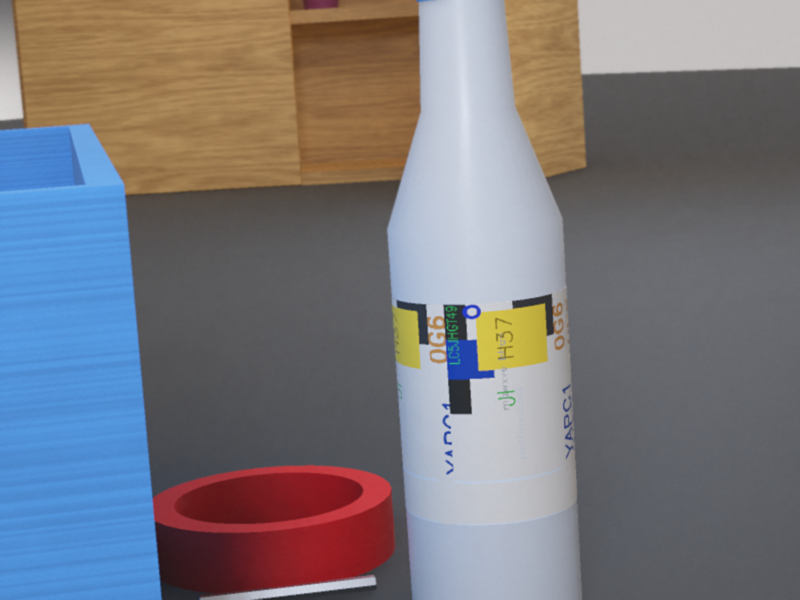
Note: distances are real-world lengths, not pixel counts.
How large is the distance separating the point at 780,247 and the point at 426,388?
0.96m

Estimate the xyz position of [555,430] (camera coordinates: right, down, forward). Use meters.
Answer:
(0.052, 0.044, 0.587)

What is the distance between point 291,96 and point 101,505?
1.96m

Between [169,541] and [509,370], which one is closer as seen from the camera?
[509,370]

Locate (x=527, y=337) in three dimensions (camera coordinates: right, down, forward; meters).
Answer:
(0.042, 0.012, 0.576)

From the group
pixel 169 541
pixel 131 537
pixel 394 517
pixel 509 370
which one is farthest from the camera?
pixel 394 517

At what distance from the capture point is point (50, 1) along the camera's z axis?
240.4cm

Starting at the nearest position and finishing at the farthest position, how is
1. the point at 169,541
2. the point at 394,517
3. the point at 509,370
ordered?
the point at 509,370 < the point at 169,541 < the point at 394,517

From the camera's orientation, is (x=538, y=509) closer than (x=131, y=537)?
No

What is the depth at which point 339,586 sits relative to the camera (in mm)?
645

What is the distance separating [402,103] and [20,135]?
5.760 feet

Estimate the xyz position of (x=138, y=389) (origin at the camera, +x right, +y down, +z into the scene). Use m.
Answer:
(-0.070, 0.024, 0.464)

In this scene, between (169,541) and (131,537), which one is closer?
(131,537)

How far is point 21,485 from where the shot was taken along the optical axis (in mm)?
462

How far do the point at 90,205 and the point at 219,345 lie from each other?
74.1 centimetres

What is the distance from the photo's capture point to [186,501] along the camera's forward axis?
2.338ft

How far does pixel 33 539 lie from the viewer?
0.46m

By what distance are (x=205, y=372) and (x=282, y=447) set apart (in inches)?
8.89

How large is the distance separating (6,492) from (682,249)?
1118 mm

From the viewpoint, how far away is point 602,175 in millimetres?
2276

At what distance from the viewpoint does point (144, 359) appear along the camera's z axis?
3.802 feet

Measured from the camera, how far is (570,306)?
4.127 feet

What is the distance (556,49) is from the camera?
2297 mm
